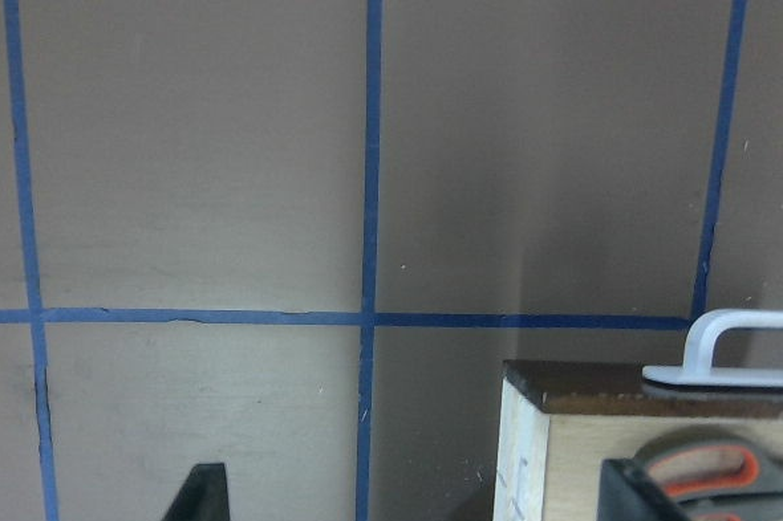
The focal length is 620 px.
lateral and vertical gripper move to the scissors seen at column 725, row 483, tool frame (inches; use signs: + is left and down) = [-7.0, 3.4]
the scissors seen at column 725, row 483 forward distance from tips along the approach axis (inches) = 6.5
